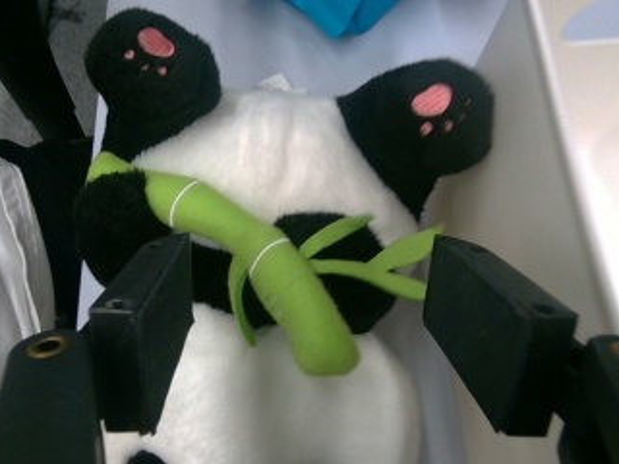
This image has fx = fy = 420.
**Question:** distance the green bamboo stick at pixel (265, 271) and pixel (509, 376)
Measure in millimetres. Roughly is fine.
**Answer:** 77 mm

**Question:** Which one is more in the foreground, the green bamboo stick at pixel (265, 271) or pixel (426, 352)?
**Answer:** the green bamboo stick at pixel (265, 271)

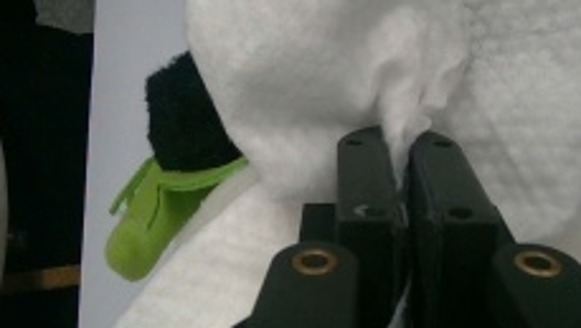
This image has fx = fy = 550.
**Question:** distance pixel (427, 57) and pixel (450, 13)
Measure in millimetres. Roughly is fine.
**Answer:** 11 mm

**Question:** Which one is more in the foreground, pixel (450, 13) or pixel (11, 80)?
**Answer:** pixel (450, 13)

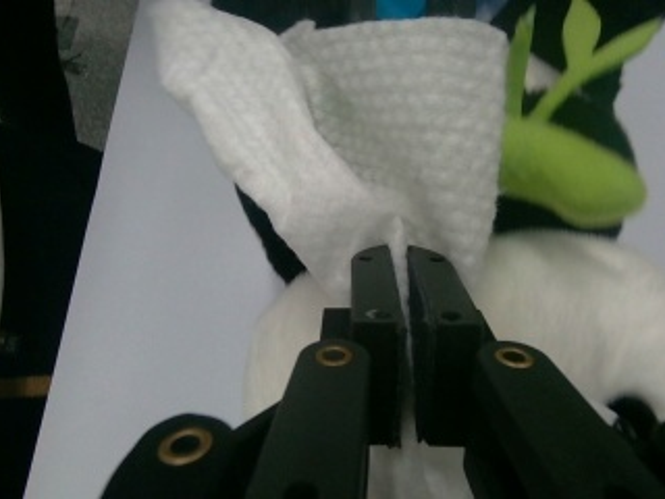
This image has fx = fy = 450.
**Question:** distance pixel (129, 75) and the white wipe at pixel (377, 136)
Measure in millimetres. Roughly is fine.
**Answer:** 233 mm

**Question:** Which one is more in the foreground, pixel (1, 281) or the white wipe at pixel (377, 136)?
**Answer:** the white wipe at pixel (377, 136)

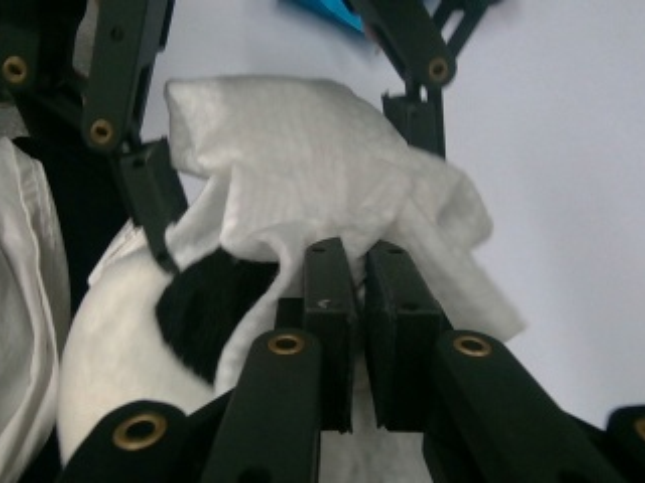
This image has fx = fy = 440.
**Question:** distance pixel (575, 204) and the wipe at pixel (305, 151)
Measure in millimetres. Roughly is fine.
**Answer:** 249 mm

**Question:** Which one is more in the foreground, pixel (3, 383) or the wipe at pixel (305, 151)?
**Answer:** the wipe at pixel (305, 151)

